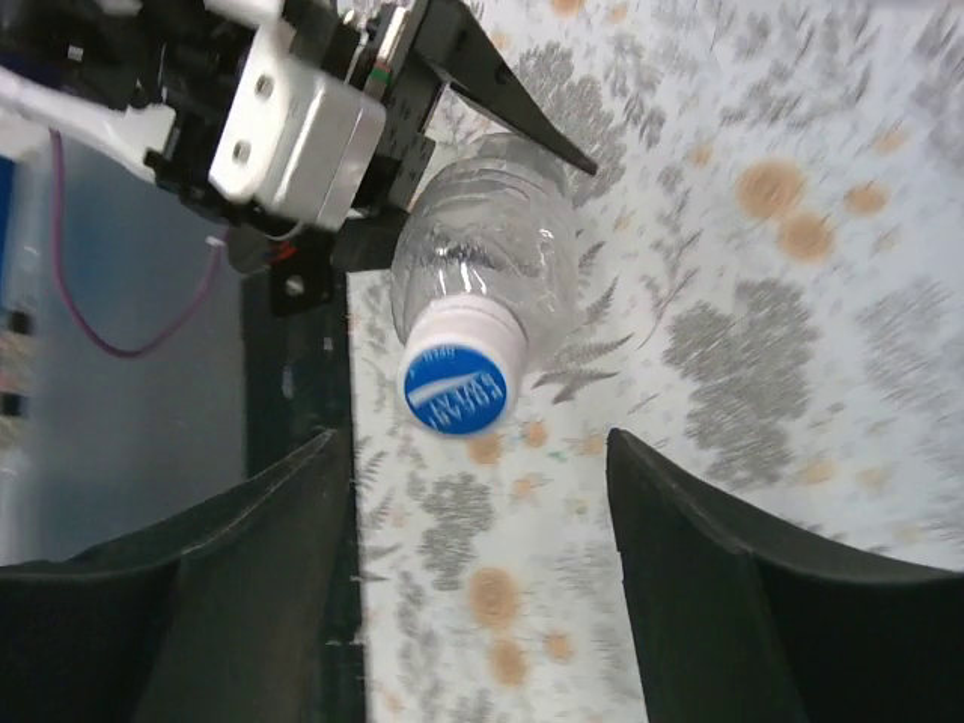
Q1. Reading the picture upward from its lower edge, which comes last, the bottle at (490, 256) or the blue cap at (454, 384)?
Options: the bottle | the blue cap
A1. the bottle

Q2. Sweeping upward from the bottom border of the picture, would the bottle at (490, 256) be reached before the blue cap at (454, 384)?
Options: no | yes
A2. no

